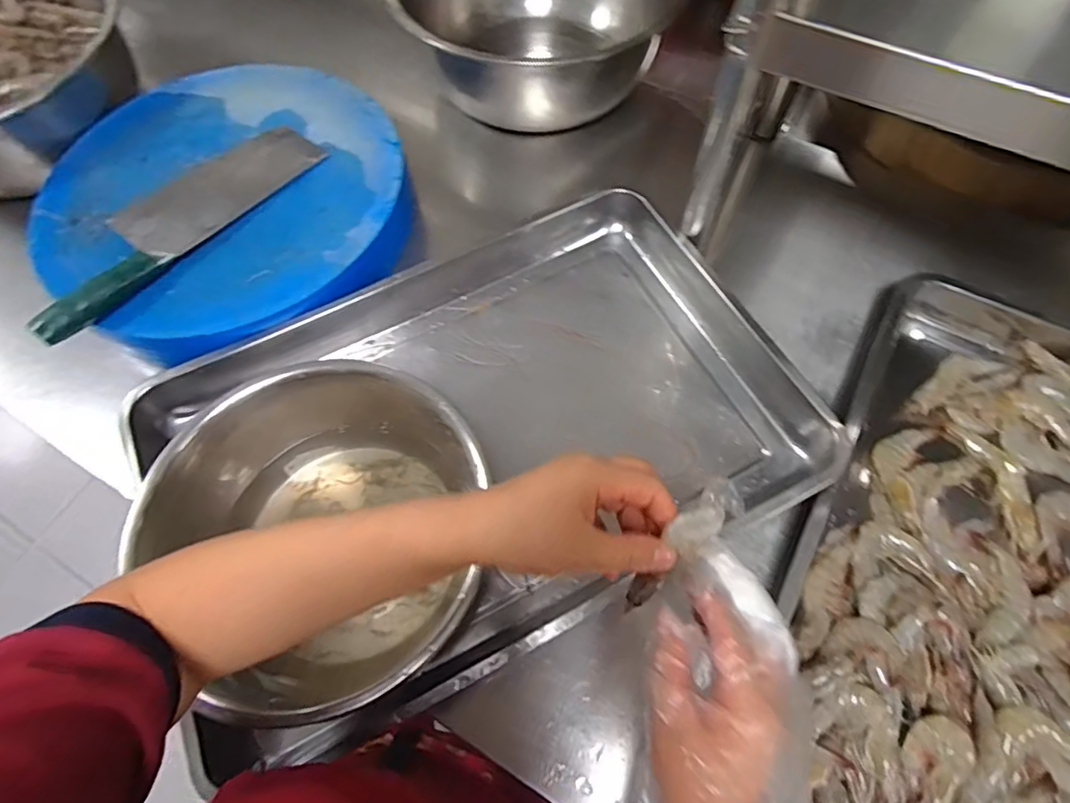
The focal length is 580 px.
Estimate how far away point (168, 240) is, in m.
0.616
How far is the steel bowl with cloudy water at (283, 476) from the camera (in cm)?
50.3
